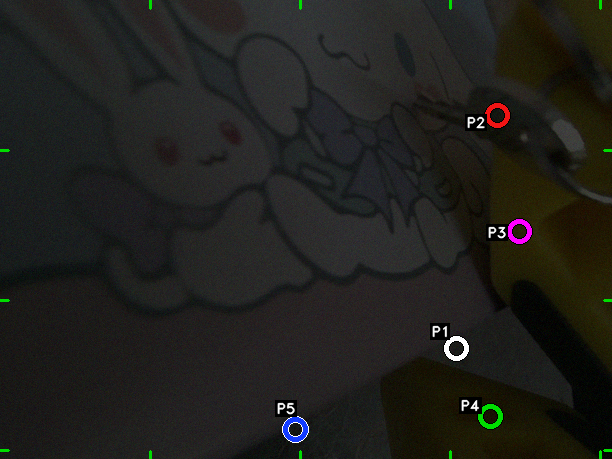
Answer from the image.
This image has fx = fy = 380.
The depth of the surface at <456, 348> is 19.3 centimetres.
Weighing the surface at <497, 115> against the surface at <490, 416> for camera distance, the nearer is the surface at <497, 115>.
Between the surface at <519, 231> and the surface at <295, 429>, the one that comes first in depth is the surface at <519, 231>.
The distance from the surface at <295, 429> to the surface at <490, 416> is 6.4 centimetres.
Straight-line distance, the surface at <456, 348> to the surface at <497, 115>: 17.6 centimetres.
